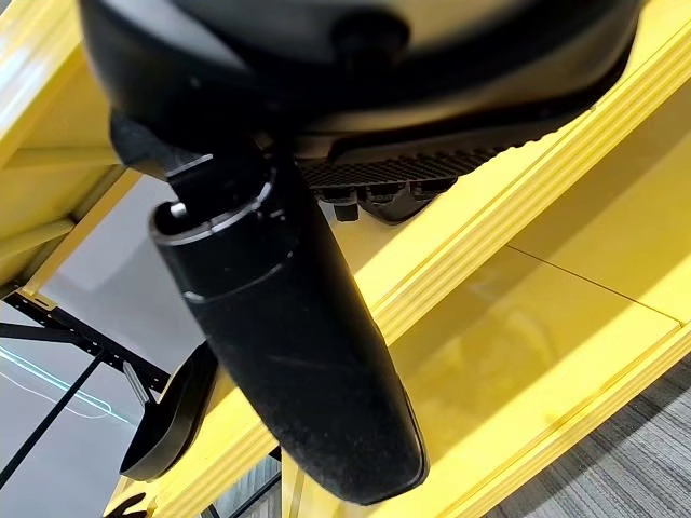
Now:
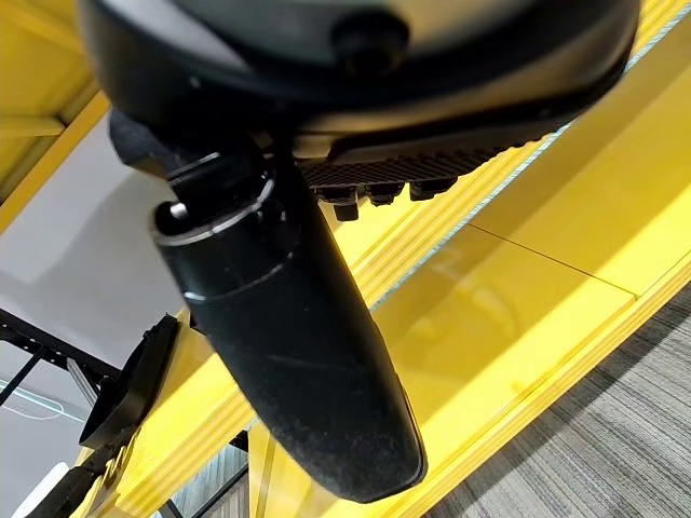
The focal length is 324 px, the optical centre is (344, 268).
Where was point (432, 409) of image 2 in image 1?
[463, 432]
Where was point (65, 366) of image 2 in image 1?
[121, 368]
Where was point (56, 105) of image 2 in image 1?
hidden
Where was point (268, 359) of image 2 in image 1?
on the gripper
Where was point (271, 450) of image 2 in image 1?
hidden
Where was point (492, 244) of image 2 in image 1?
[530, 265]
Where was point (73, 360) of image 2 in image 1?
[129, 364]
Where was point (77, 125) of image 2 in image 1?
hidden
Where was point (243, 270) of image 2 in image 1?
on the gripper
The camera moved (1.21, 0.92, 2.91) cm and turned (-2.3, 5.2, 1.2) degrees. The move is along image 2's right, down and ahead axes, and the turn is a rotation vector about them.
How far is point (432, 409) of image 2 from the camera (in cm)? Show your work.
Match in image 1: (463, 432)
Lens distortion: small
Without the rotation = (463, 432) rotated by (2.3, -5.2, -1.2) degrees = (432, 410)
Shift in y = 410 − 409 = 1 px, too small to triangulate
Depth ≈ 57.2 cm
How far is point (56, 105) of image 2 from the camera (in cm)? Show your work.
Match in image 1: hidden, so can't triangulate
Depth ≈ 53.5 cm
